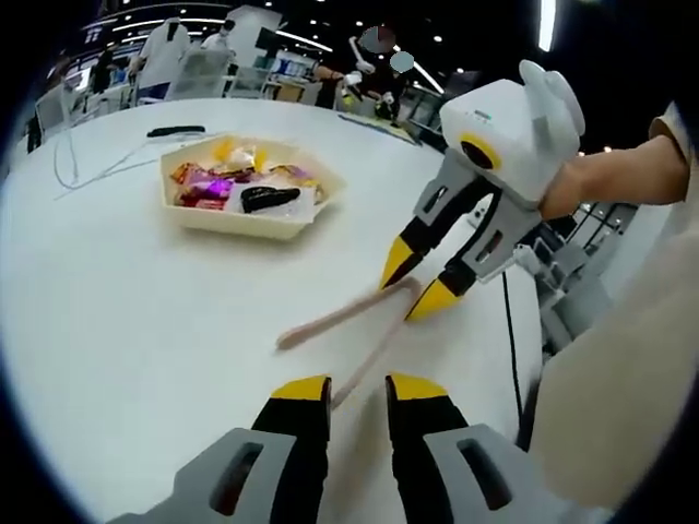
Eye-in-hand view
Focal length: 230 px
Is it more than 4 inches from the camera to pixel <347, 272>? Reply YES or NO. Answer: YES
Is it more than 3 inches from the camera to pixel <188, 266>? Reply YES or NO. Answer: YES
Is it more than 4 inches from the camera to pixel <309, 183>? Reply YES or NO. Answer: YES
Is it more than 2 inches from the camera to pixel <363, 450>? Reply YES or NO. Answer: YES
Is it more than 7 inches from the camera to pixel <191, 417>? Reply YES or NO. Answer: NO
